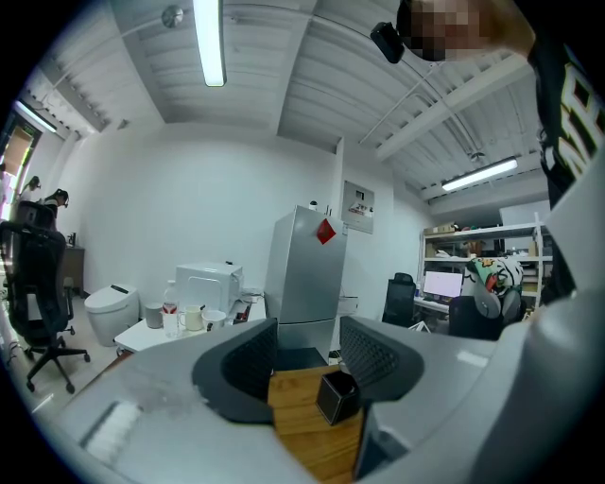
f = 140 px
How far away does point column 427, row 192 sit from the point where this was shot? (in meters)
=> Point column 427, row 192 sits about 2.213 meters away.
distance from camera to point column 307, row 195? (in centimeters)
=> Its depth is about 162.5 centimeters.
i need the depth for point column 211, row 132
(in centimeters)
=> About 132.6 centimeters from the camera.
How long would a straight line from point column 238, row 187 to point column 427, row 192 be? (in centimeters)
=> Close to 327.8 centimeters.
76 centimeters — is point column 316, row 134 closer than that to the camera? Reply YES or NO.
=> NO
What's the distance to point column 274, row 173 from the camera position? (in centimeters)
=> Estimated at 153.0 centimeters.
